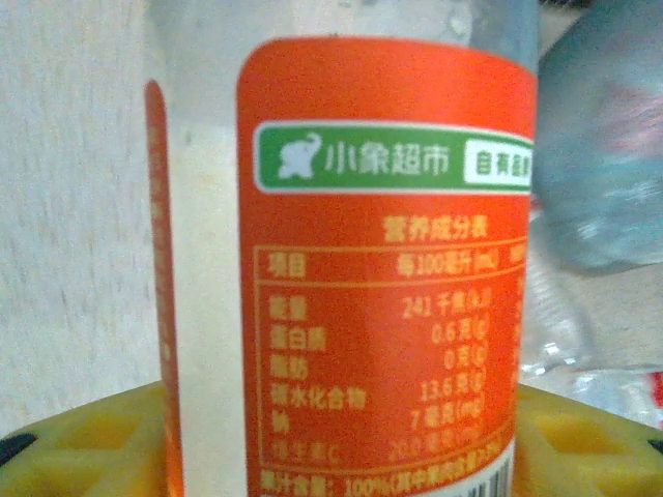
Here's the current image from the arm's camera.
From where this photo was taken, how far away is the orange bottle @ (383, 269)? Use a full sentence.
In camera coordinates, the orange bottle @ (383, 269) has a depth of 4.1cm.
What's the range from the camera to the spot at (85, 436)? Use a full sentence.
The spot at (85, 436) has a depth from the camera of 6.9cm.
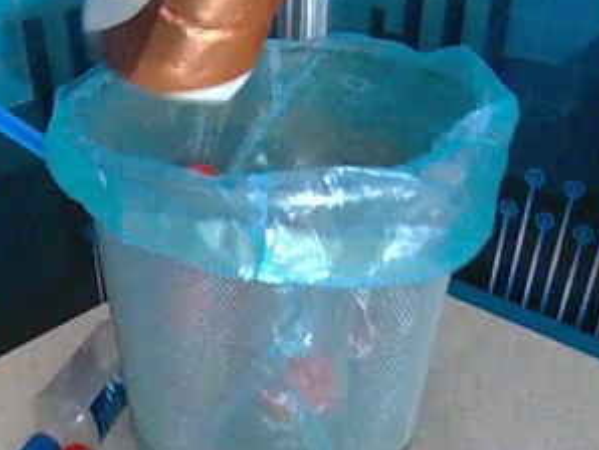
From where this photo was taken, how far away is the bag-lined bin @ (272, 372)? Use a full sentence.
In camera coordinates, the bag-lined bin @ (272, 372) has a depth of 45.3cm.
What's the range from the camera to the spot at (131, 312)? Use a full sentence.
The spot at (131, 312) has a depth from the camera of 47.6cm.
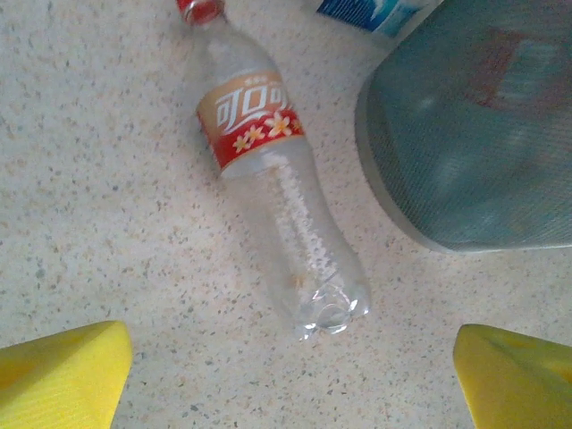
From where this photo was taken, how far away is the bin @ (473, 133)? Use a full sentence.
In camera coordinates, the bin @ (473, 133) has a depth of 22.4cm.
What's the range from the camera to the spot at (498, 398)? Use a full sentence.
The spot at (498, 398) has a depth from the camera of 7.5cm.
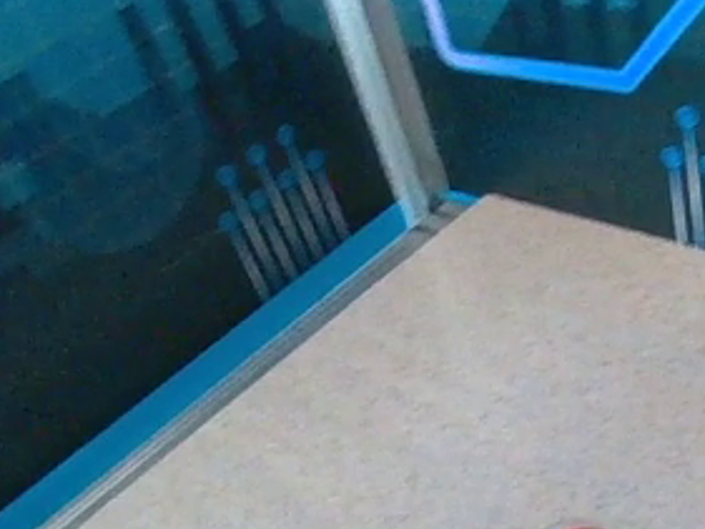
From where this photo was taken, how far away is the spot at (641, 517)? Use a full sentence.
In camera coordinates, the spot at (641, 517) has a depth of 61.4cm.
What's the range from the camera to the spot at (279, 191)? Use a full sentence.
The spot at (279, 191) has a depth from the camera of 97.6cm.
